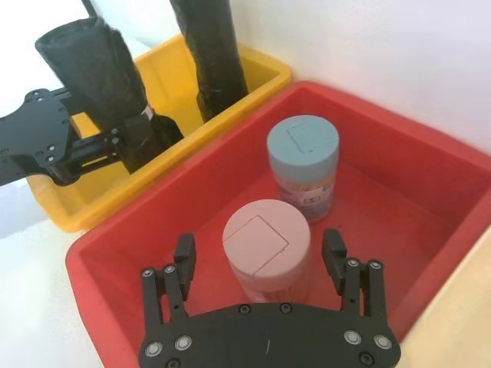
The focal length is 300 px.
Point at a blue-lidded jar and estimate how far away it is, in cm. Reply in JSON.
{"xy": [304, 141], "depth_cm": 20.4}
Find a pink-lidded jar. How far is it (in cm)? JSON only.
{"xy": [266, 235], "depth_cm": 16.4}
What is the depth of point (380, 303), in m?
0.127
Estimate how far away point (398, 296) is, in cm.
20.4
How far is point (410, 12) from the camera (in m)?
0.181
